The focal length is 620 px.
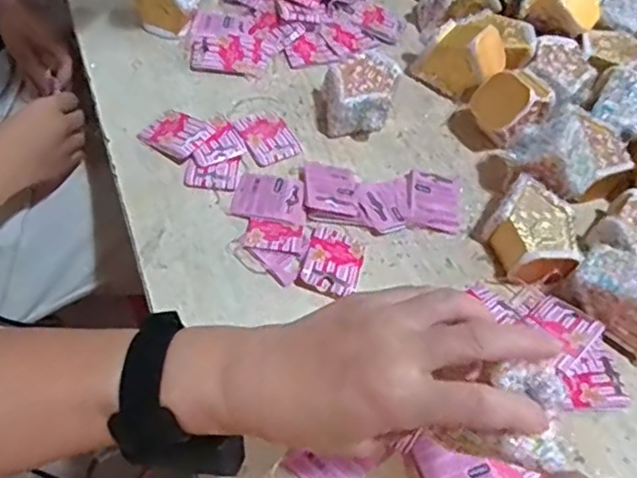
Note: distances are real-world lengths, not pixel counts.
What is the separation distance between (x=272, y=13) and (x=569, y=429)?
0.471m

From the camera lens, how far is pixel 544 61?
62.5cm

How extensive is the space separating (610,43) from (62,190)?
595 millimetres

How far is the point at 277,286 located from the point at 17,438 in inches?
8.81

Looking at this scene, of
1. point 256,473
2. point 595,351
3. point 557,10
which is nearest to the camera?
point 256,473

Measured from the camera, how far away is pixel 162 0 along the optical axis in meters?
0.569

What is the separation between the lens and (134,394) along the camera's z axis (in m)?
0.322

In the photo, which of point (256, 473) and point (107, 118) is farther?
point (107, 118)

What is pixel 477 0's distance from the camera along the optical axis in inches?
25.52

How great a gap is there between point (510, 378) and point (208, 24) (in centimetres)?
47.5

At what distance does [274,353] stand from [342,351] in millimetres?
38

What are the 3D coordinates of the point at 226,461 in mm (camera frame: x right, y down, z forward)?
(-56, 131, 375)

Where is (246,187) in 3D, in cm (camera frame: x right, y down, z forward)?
(-6.4, -4.6, 53.3)

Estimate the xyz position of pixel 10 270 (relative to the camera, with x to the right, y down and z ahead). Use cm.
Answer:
(-32.1, 3.1, 62.2)

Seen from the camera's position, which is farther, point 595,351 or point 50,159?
point 50,159

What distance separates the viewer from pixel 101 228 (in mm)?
651

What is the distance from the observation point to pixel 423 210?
54.2 cm

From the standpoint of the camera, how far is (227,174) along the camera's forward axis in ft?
1.754

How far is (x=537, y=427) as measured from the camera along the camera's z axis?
12.03 inches

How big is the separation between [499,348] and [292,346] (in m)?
0.101

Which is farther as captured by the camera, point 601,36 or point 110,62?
point 601,36

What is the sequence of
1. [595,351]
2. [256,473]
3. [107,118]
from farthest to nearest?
[107,118]
[595,351]
[256,473]

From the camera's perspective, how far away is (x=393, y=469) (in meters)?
0.432
